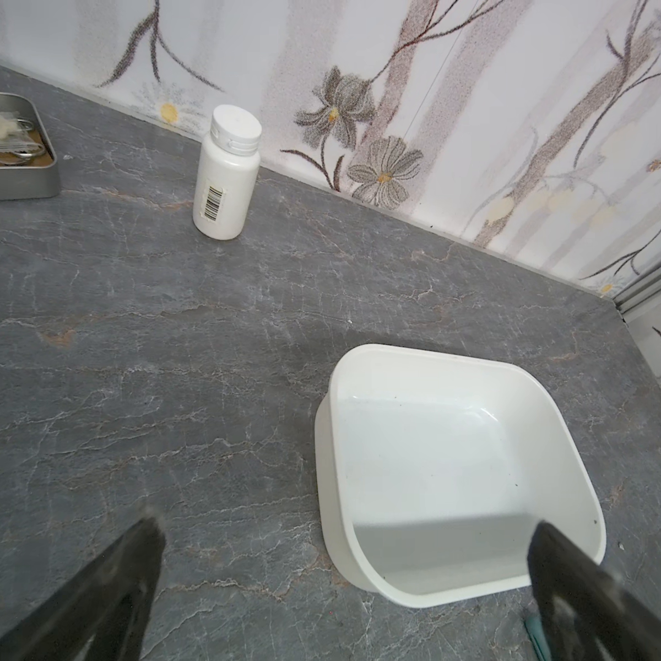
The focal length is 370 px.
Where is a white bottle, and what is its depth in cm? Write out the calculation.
Location: (229, 159)
Edges: (198, 168), (256, 177)
Size in the image = √((256 - 198)² + (177 - 168)²) = 59 px
True size ≈ 4.9 cm
Distance = focal length · true size / size in the image = 370 · 4.9 / 59 = 30.7 cm
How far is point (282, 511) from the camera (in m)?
0.26
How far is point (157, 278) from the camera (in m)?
0.32
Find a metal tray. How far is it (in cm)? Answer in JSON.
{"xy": [35, 182], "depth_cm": 29.5}
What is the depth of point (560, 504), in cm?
33.4
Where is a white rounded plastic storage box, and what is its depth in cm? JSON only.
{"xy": [450, 460], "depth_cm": 34.7}
